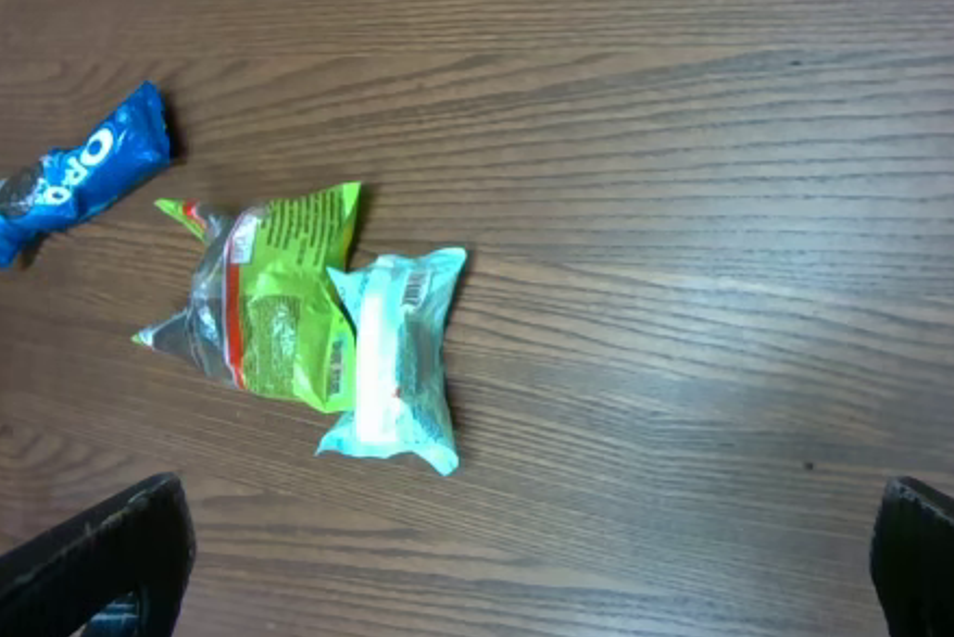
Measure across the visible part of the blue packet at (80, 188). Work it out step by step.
Actual size ≈ 5.2 cm
Endpoints: (55, 148), (96, 212)
Apparent size = √((96 − 55)² + (212 − 148)²) = 76 px
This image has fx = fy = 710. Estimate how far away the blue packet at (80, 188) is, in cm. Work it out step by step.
Depth = focal length × actual size / apparent size = 710 × 5.2 / 76 = 48.6 cm
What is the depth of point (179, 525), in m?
0.093
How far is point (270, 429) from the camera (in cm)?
45.3
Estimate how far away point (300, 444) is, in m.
0.444
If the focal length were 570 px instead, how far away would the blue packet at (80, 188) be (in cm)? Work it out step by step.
Depth = focal length × actual size / apparent size = 570 × 5.2 / 76 = 39.0 cm
